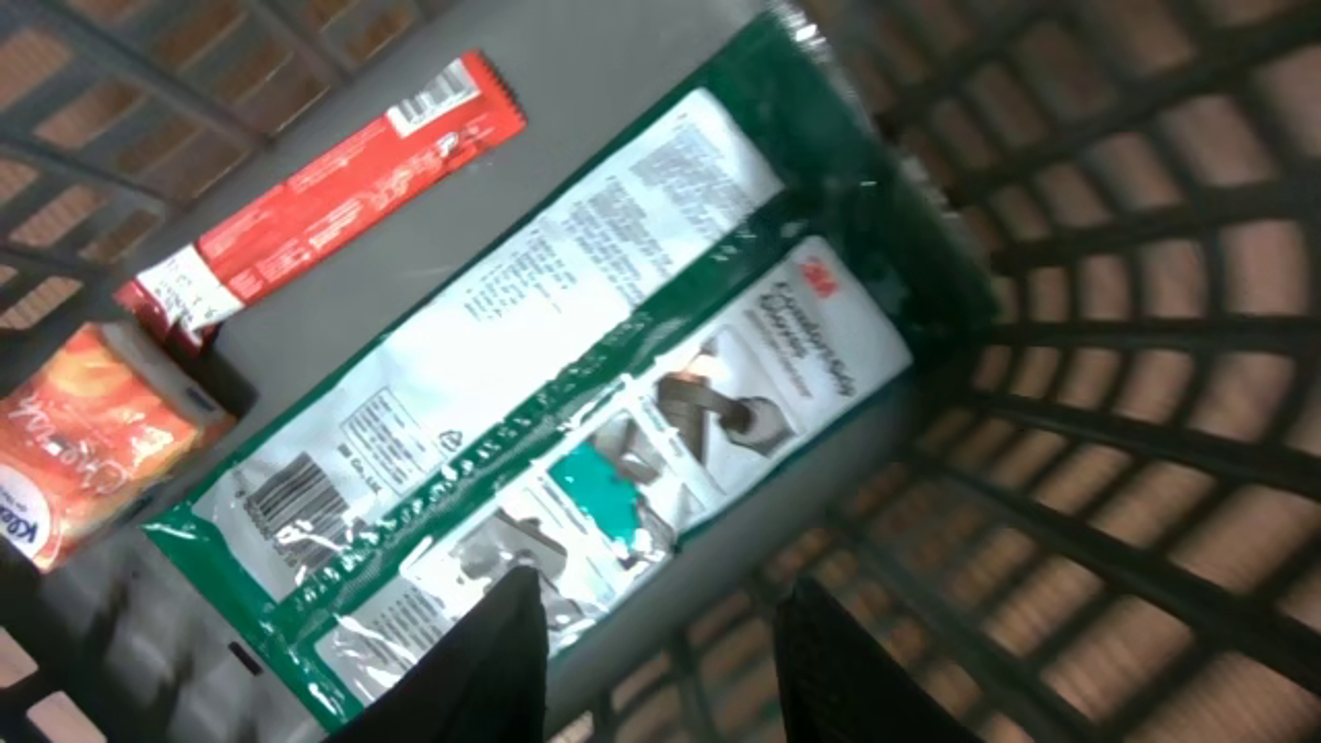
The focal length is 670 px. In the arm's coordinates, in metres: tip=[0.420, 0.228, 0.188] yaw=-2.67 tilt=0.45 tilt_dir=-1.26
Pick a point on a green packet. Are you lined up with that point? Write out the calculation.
Green packet: at (731, 279)
Where the gripper would land: (630, 459)
Gap right in the image ≈ 0.035 m
Gap up in the image ≈ 0.065 m
Image right, in the arm's axes = (cos(yaw), sin(yaw)) = (cos(-2.67), sin(-2.67)) = (-0.891, -0.454)
Image up, in the arm's axes = (-sin(yaw), cos(yaw)) = (0.454, -0.891)
Move = gap right · image right + gap up · image up = 0.035 · (-0.891, -0.454) + 0.065 · (0.454, -0.891) = (-0.002, -0.074) m
New position = tip + move = (0.420, 0.228) + (-0.002, -0.074) = (0.418, 0.154) m
Distance to move = √((-0.002)² + (-0.074)²) = 0.074 m
Lined up (within 0.02 m)? 0.074 ≥ 0.02, so no
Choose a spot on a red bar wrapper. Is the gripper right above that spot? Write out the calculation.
Red bar wrapper: at (461, 116)
Where the gripper would land: (630, 459)
Gap right in the image ≈ -0.063 m
Gap up in the image ≈ 0.124 m
Image right, in the arm's axes = (cos(yaw), sin(yaw)) = (cos(-2.67), sin(-2.67)) = (-0.891, -0.454)
Image up, in the arm's axes = (-sin(yaw), cos(yaw)) = (0.454, -0.891)
Move = gap right · image right + gap up · image up = -0.063 · (-0.891, -0.454) + 0.124 · (0.454, -0.891) = (0.112, -0.082) m
New position = tip + move = (0.420, 0.228) + (0.112, -0.082) = (0.532, 0.146) m
Distance to move = √(0.112² + (-0.082)²) = 0.139 m
Lined up (within 0.02 m)? 0.139 ≥ 0.02, so no
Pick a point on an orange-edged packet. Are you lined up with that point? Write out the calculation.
Orange-edged packet: at (108, 415)
Where the gripper would land: (630, 459)
Gap right in the image ≈ -0.173 m
Gap up in the image ≈ 0.015 m
Image right, in the arm's axes = (cos(yaw), sin(yaw)) = (cos(-2.67), sin(-2.67)) = (-0.891, -0.454)
Image up, in the arm's axes = (-sin(yaw), cos(yaw)) = (0.454, -0.891)
Move = gap right · image right + gap up · image up = -0.173 · (-0.891, -0.454) + 0.015 · (0.454, -0.891) = (0.161, 0.065) m
New position = tip + move = (0.420, 0.228) + (0.161, 0.065) = (0.581, 0.293) m
Distance to move = √(0.161² + 0.065²) = 0.174 m
Lined up (within 0.02 m)? 0.174 ≥ 0.02, so no
